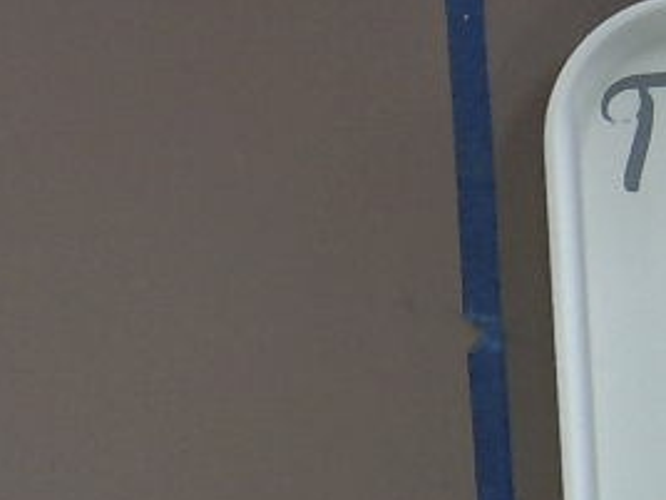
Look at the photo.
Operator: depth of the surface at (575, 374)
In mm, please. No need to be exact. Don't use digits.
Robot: Three hundred fourteen millimetres.
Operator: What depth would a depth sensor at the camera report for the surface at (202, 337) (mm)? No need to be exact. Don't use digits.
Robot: Three hundred seventeen millimetres.
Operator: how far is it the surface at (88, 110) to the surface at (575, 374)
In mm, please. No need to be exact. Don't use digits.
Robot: One hundred forty-nine millimetres.
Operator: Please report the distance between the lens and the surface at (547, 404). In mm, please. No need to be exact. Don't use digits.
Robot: Three hundred nineteen millimetres.
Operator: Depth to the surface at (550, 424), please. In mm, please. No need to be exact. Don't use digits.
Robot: Three hundred nineteen millimetres.
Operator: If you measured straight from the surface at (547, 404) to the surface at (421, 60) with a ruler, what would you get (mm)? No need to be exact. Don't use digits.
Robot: Ninety-nine millimetres.
